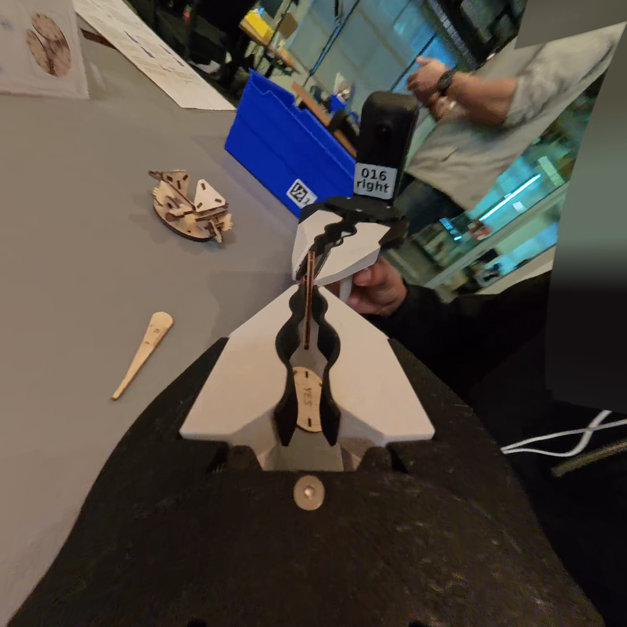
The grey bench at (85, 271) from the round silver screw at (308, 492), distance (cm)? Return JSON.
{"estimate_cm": 17.7}

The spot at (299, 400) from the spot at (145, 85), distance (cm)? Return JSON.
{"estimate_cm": 44.7}

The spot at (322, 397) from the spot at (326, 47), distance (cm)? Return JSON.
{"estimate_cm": 656.9}

